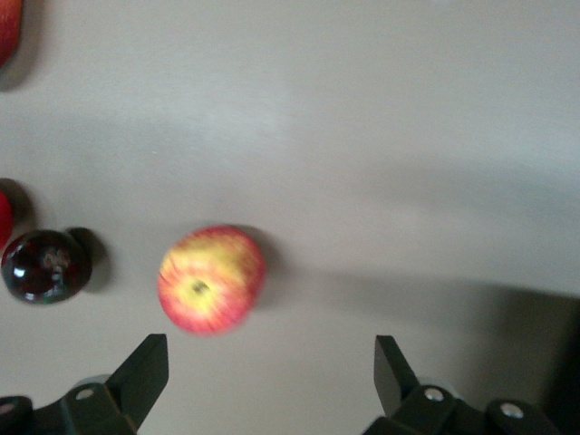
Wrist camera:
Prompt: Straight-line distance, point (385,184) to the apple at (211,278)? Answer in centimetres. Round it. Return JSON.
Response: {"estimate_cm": 14}

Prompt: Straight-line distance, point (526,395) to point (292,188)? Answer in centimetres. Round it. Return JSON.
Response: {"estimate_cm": 24}

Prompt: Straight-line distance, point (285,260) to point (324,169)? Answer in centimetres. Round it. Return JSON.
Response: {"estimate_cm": 8}

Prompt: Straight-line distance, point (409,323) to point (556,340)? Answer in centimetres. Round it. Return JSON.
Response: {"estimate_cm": 11}

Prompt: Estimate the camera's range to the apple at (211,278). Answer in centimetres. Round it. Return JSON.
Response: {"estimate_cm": 23}

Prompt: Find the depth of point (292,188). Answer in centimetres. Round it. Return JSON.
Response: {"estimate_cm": 27}

